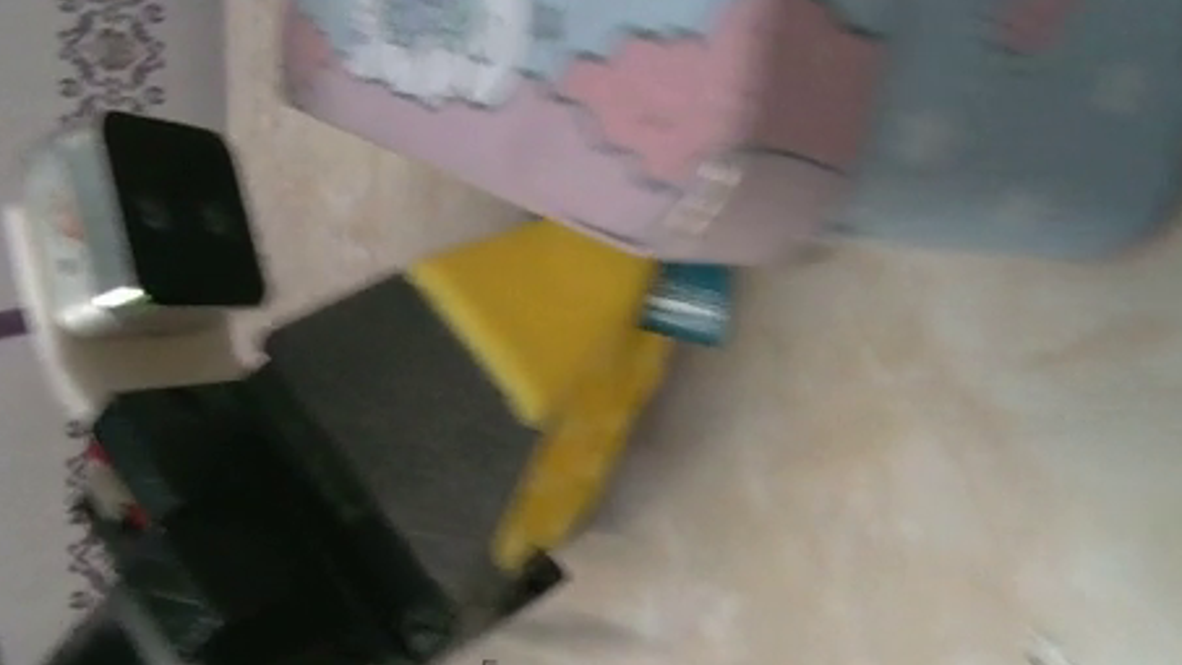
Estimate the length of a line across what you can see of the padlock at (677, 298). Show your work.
Actual size: about 1.5 cm
Edge pixels: (648, 293), (732, 309)
Size in the image = sqrt((732 - 648)^2 + (309 - 293)^2) = 86 px
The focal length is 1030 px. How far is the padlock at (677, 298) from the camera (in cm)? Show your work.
Depth = focal length * actual size / size in the image = 1030 * 1.5 / 86 = 18.0 cm
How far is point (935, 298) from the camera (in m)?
0.17
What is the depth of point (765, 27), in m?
0.09
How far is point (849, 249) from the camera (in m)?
0.18
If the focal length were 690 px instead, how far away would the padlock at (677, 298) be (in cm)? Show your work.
Depth = focal length * actual size / size in the image = 690 * 1.5 / 86 = 12.0 cm
